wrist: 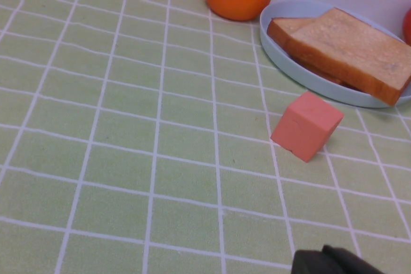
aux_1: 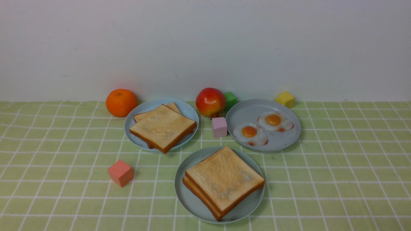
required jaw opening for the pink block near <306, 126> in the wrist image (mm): 39
